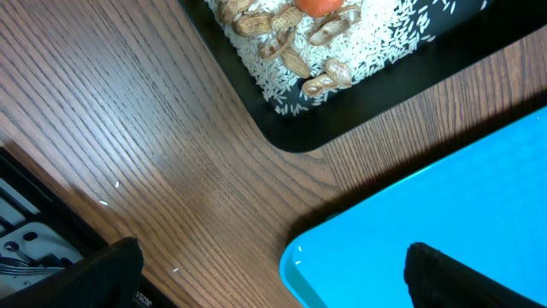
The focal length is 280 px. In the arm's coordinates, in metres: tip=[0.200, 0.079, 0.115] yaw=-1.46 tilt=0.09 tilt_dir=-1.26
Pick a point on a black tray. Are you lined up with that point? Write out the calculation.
Black tray: at (475, 31)
Where the gripper would land: (259, 130)
Offset right in the picture ≈ 0.137 m
Offset up in the picture ≈ 0.069 m
Picture right, in the arm's axes = (cos(yaw), sin(yaw)) = (cos(-1.46), sin(-1.46)) = (0.111, -0.994)
Picture up, in the arm's axes = (-sin(yaw), cos(yaw)) = (0.994, 0.111)
Move = offset right × picture right + offset up × picture up = 0.137 × (0.111, -0.994) + 0.069 × (0.994, 0.111) = (0.084, -0.129) m
New position = tip + move = (0.200, 0.079) + (0.084, -0.129) = (0.284, -0.050) m
Length of the move = √(0.084² + (-0.129)²) = 0.154 m
Lined up (within 0.02 m)? 0.154 ≥ 0.02, so no
